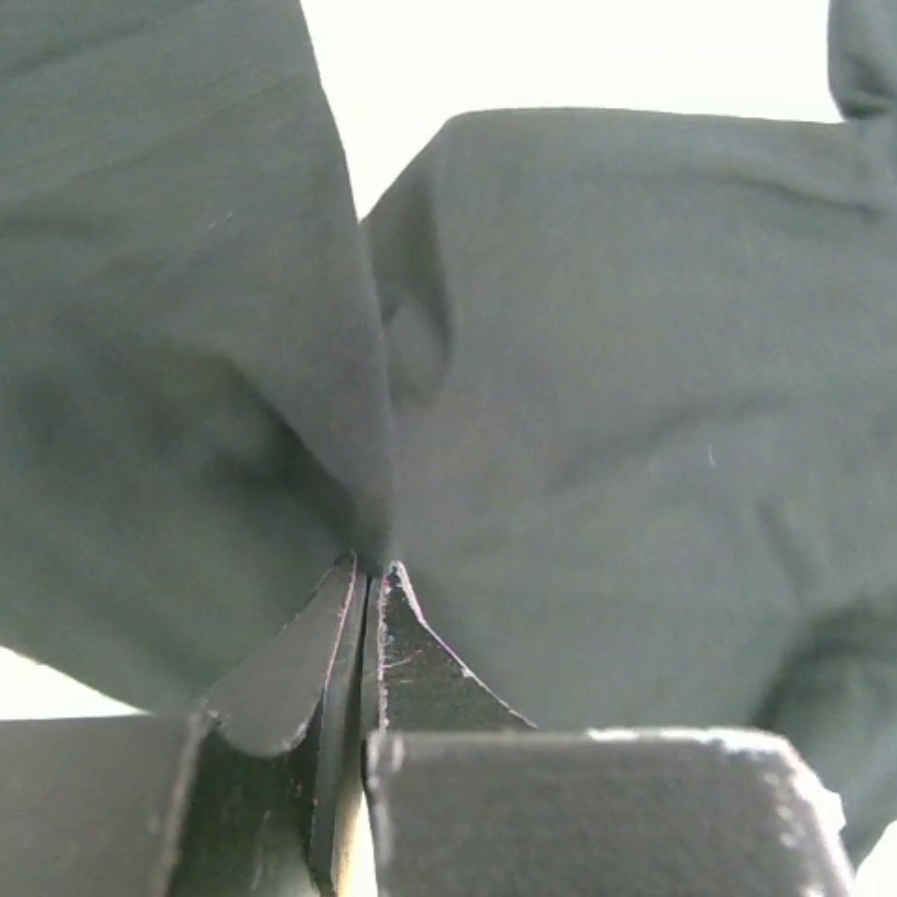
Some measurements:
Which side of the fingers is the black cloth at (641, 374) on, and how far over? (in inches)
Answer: right 3.3
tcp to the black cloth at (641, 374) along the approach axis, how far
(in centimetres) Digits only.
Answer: 9.8
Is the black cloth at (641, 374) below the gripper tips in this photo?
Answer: no
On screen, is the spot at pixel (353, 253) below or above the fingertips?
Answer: above
